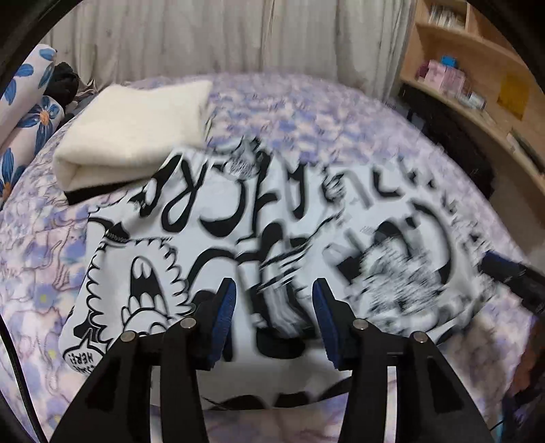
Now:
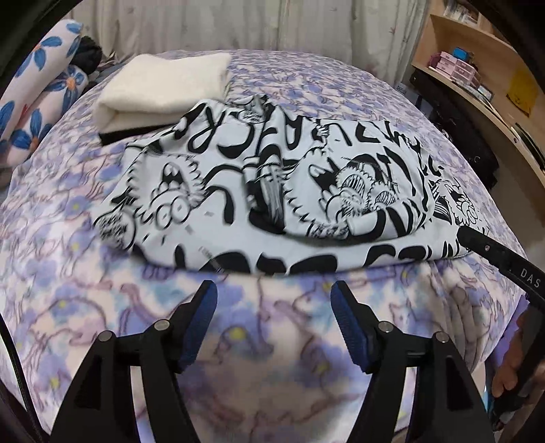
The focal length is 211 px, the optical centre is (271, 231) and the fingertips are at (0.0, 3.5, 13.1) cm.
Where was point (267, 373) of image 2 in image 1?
out of view
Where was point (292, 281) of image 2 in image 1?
[317, 406]
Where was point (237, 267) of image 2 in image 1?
[249, 407]
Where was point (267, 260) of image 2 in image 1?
[286, 395]
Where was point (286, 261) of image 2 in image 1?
[310, 393]
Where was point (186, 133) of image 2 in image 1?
[157, 202]
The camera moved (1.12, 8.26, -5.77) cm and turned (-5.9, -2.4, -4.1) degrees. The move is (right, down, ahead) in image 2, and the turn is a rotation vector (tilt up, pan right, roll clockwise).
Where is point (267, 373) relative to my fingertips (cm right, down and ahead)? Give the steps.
Match in image 1: out of view, so can't triangulate
Depth by eye: about 13.0 cm
Right of the camera: about -0.3 cm
Down from the camera: about 10.5 cm
From the fingertips = (right, down, depth) - fingertips = (-0.3, 10.5, 13.0) - (0.0, 3.5, 13.1) = (-0.3, 7.0, -0.1) cm
If I closed now, would that point be between the fingertips? no
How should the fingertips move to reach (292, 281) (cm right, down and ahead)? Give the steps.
Match in image 1: (317, 406)
Lens distortion: too large to triangulate
Depth by eye: about 18.7 cm
Right of the camera: about 2.0 cm
Down from the camera: about 4.5 cm
From the fingertips = (right, down, depth) - fingertips = (2.0, 4.5, 18.7) - (0.0, 3.5, 13.1) = (2.0, 1.0, 5.6) cm
If I closed now, would that point be between the fingertips? no
